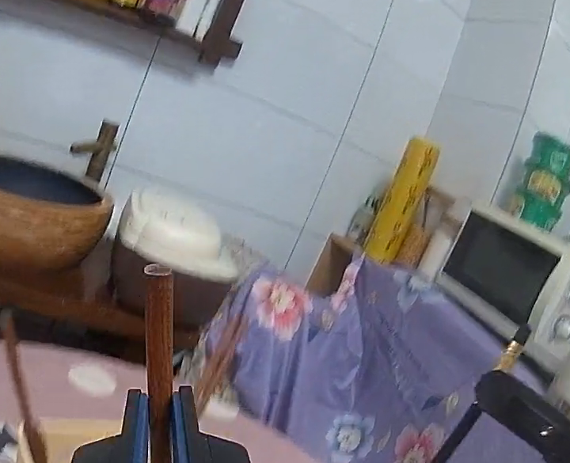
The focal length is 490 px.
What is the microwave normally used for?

It is normally used for heating or cooking food.

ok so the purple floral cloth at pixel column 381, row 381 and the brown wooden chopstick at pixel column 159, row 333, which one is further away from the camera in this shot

the purple floral cloth

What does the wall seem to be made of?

Pale glazed tiles

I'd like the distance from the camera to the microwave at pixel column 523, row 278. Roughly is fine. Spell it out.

one hundred centimetres

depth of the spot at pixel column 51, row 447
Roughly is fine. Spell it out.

twenty-eight centimetres

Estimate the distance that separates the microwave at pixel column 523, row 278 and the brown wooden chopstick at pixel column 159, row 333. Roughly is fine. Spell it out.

one hundred six centimetres

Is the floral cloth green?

No, the floral cloth is purple.

